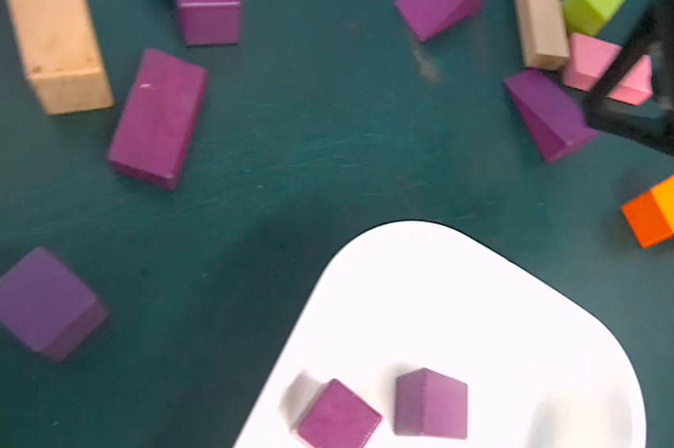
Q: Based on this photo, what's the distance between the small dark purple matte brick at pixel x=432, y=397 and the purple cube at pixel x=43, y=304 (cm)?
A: 16.6 cm
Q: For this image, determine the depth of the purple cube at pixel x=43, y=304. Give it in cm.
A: 20.9 cm
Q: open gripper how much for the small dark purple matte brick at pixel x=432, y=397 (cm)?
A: 3.6 cm
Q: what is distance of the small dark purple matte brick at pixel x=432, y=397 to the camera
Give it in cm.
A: 25.6 cm
